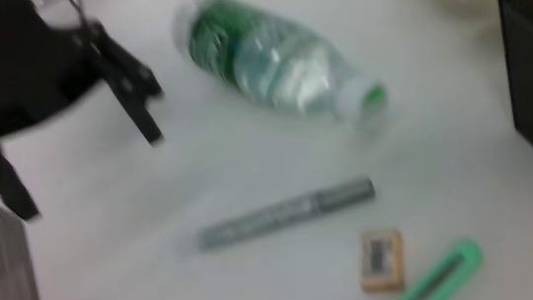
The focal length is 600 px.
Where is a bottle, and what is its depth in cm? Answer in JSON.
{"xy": [266, 55], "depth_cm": 38.7}
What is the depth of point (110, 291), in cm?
38.4
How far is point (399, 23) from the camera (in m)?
0.437
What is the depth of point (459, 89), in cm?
38.3
